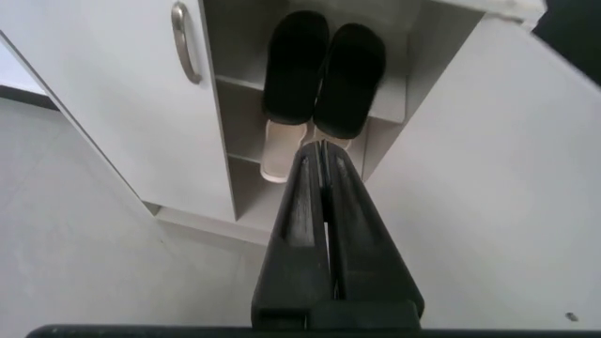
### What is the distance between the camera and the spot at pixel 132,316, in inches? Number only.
25.0

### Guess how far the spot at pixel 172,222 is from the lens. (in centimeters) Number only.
72.9

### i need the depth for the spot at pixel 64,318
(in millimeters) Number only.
625

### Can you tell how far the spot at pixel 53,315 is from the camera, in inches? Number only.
24.6

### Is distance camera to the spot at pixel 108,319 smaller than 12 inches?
No

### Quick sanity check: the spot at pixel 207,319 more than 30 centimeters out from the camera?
Yes

